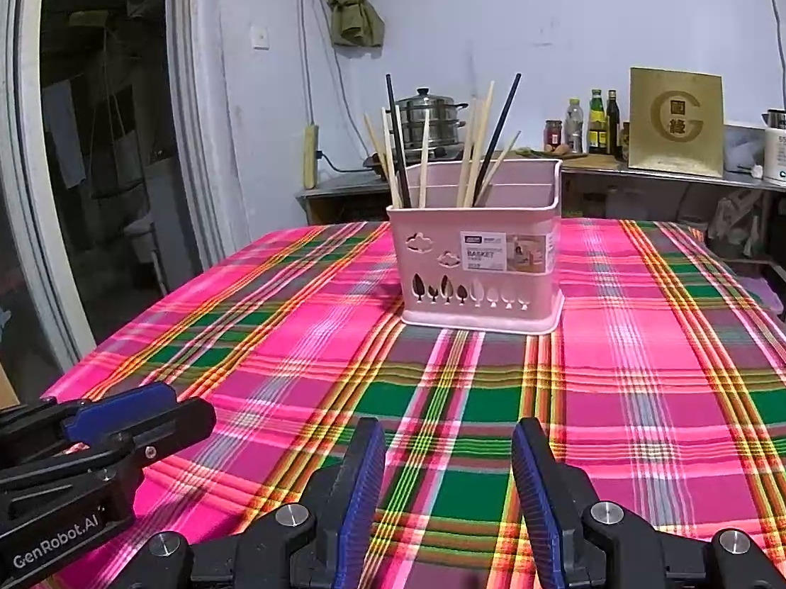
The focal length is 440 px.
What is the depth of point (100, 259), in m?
2.390
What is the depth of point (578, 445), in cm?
24.7
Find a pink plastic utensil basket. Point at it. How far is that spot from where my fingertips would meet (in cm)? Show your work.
Where the fingertips would meet: pixel (448, 442), depth ~ 12.9 cm
Pink plastic utensil basket: pixel (473, 266), depth ~ 36.8 cm
Ahead = object depth - fingertip depth = 36.8 - 12.9 = 23.9 cm
Right of the fingertips ~ 2.3 cm
Down from the fingertips ~ -8.3 cm
Straight-line distance = sqrt(ahead**2 + right**2 + down**2) = sqrt(23.9**2 + 2.3**2 + (-8.3)**2) = 25.4 cm
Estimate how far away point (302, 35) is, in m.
1.312
